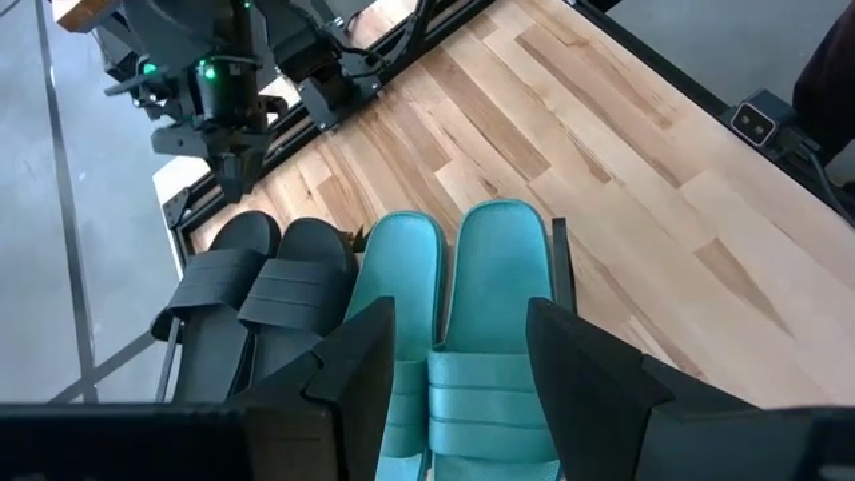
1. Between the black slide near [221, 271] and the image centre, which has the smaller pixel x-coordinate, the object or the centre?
the object
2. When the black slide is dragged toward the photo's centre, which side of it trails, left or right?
left
